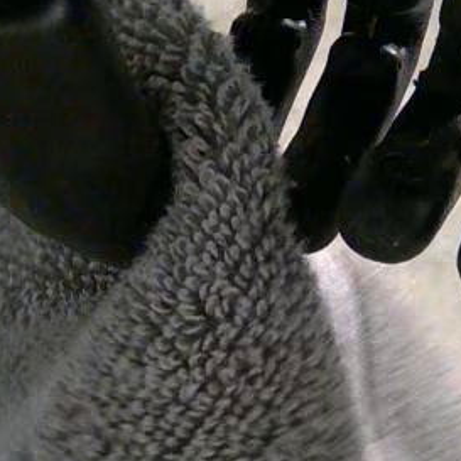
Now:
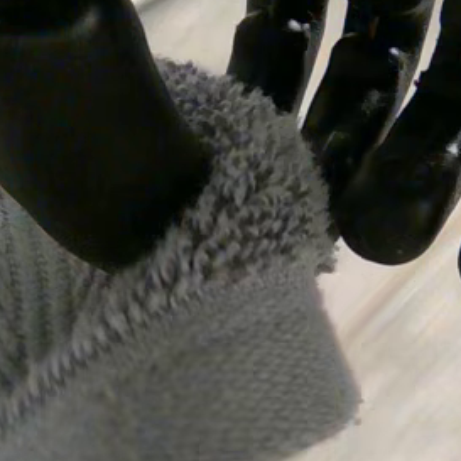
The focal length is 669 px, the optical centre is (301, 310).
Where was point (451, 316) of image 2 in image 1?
[421, 293]
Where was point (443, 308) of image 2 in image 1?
[414, 284]
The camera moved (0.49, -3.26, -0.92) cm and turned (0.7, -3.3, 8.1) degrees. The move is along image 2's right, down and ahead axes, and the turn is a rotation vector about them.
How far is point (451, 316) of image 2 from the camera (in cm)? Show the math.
Same point in image 1: (421, 293)
Lens distortion: small
Without the rotation = (421, 293) rotated by (-0.7, 3.3, -8.1) degrees = (458, 281)
Parallax in y = 281 − 316 = -35 px
Pixels from centre = 281 − 310 = -29 px
Depth = (focal length × move down − pixels from centre × move ahead) / parallax = (669 × (-3.26) − (-29) × (-0.92)) / (-35) = (-2180.94 − 26.68) / (-35) = -2207.62 / (-35) = 63.1 cm
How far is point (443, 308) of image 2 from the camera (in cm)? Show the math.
Same point in image 1: (414, 284)
Lens distortion: small
Without the rotation = (414, 284) rotated by (-0.7, 3.3, -8.1) degrees = (450, 273)
Parallax in y = 273 − 308 = -35 px
Pixels from centre = 273 − 310 = -37 px
Depth = (focal length × move down − pixels from centre × move ahead) / parallax = (669 × (-3.26) − (-37) × (-0.92)) / (-35) = (-2180.94 − 34.04) / (-35) = -2214.98 / (-35) = 63.3 cm
